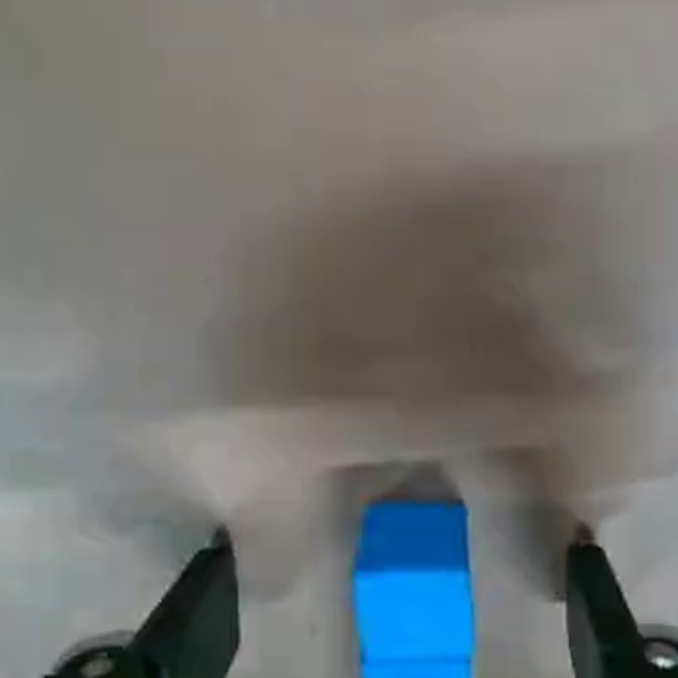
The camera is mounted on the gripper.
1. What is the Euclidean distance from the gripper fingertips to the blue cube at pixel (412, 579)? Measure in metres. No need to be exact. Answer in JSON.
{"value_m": 0.03}
